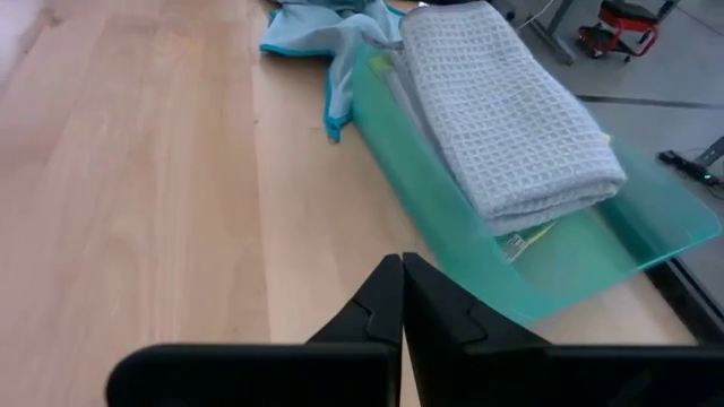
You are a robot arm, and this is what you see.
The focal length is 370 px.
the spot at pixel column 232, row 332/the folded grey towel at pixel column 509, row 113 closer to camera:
The spot at pixel column 232, row 332.
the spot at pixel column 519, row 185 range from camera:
8.6 in.
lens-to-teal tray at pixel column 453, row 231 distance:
9.2 in.
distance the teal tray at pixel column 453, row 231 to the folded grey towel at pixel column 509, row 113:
3.7 in.
